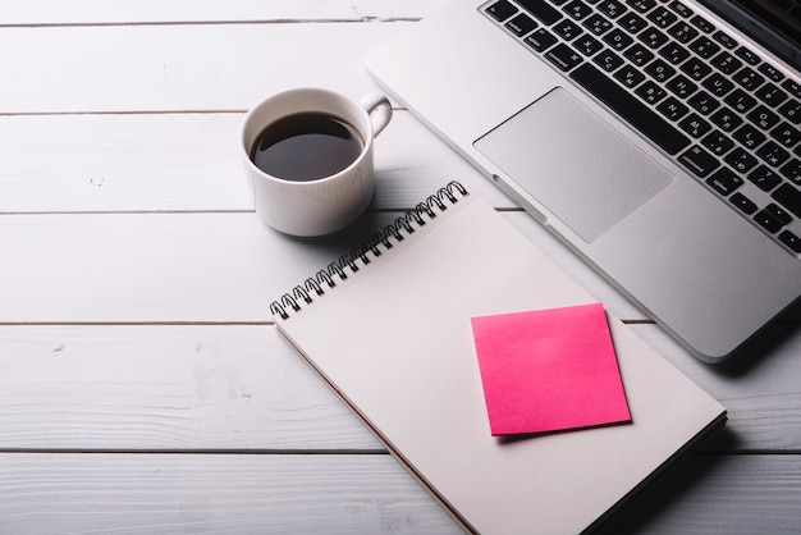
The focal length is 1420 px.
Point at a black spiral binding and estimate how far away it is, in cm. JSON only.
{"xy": [367, 252], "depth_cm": 87.9}
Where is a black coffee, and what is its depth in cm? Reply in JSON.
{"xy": [306, 147], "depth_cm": 88.3}
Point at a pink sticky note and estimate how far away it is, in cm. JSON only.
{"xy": [549, 370], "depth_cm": 83.8}
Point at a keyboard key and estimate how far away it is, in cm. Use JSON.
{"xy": [631, 109], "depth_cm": 91.0}
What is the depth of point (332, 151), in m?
0.882
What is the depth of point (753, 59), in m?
0.919
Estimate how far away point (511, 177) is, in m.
0.898
